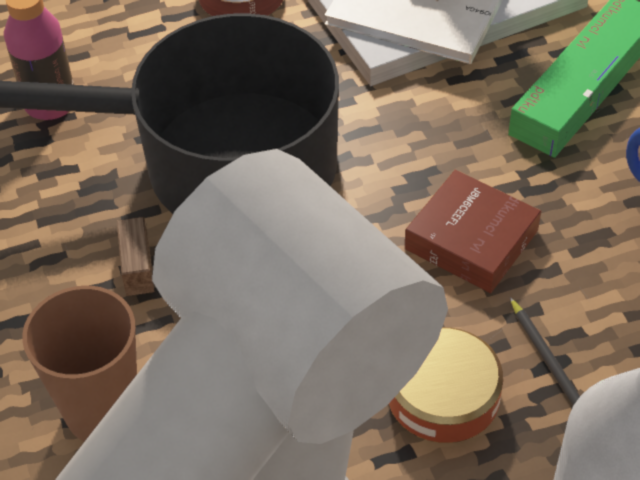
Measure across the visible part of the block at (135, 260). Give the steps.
Physical size ≈ 6.1 cm
Endpoints: (131, 219), (139, 293)
Apparent size = √((139 - 131)² + (293 - 219)²) = 74 px
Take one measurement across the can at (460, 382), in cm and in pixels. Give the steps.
Physical size ≈ 8.5 cm
Endpoints: (422, 438), (487, 345)
Apparent size = √((487 - 422)² + (438 - 345)²) = 113 px
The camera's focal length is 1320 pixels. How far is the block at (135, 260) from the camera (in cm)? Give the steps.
Distance from the camera = focal length × physical size / apparent size = 1320 × 6.1 / 74 = 108.8 cm
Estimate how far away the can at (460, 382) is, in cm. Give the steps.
Distance from the camera = focal length × physical size / apparent size = 1320 × 8.5 / 113 = 99.3 cm
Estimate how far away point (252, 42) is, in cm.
115.3
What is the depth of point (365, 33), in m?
1.217
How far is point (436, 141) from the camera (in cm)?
116.3
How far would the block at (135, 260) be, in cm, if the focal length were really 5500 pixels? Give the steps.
Distance from the camera = focal length × physical size / apparent size = 5500 × 6.1 / 74 = 453.4 cm
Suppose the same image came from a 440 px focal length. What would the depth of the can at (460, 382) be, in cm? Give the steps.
Distance from the camera = focal length × physical size / apparent size = 440 × 8.5 / 113 = 33.1 cm
